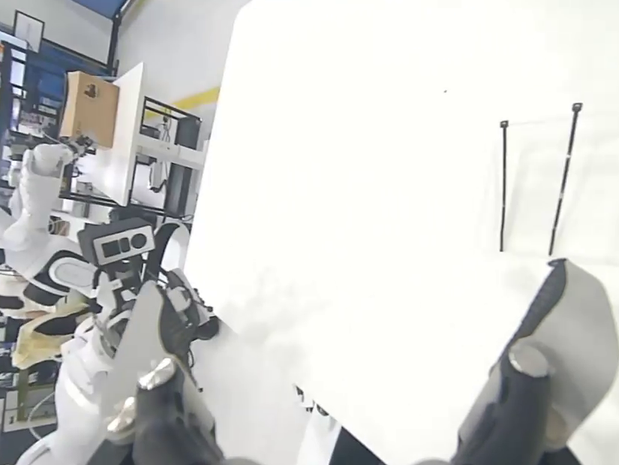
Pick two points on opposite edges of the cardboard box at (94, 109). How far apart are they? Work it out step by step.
True size ≈ 23.2 cm
Edge pixels: (64, 105), (116, 113)
Apparent size = sqrt((116 - 64)^2 + (113 - 105)^2) = 53 px
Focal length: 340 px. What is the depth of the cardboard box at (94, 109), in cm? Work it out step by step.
Depth = focal length * true size / apparent size = 340 * 23.2 / 53 = 148.8 cm
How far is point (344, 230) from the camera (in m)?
0.40
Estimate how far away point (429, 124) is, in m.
0.33
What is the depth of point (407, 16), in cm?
35.7
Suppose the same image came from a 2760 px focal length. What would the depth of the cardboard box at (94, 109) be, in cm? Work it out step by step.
Depth = focal length * true size / apparent size = 2760 * 23.2 / 53 = 1208.2 cm
